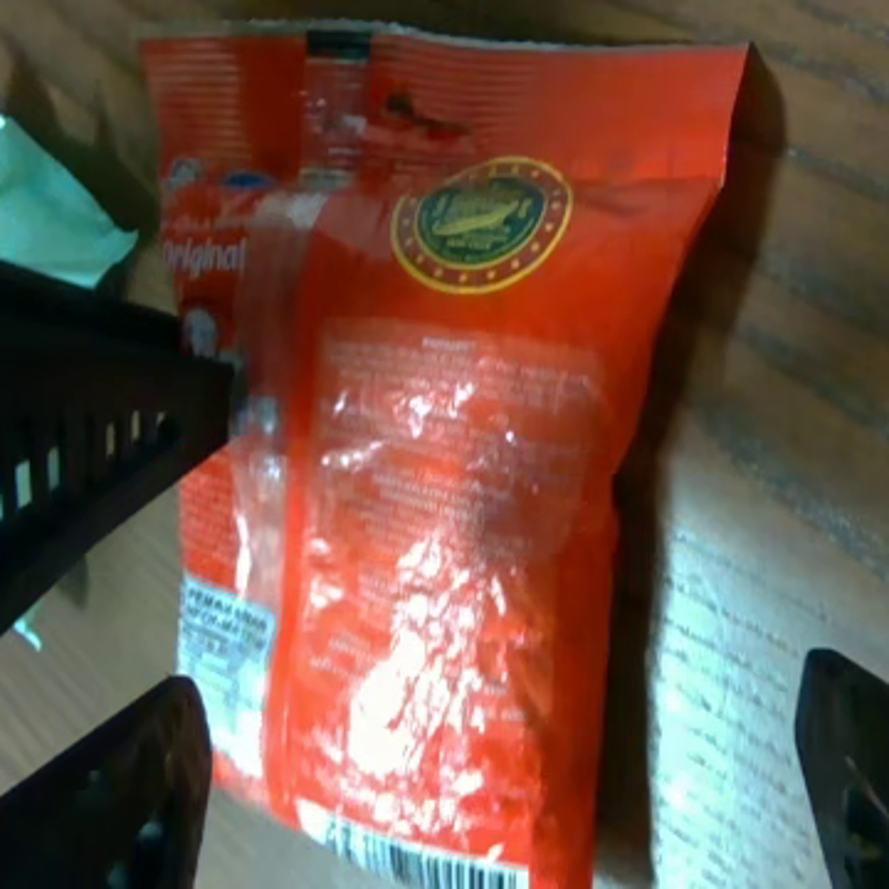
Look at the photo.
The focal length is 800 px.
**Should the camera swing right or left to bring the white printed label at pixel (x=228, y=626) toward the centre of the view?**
Left.

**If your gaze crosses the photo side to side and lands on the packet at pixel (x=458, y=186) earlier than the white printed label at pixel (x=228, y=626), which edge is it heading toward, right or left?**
Left.

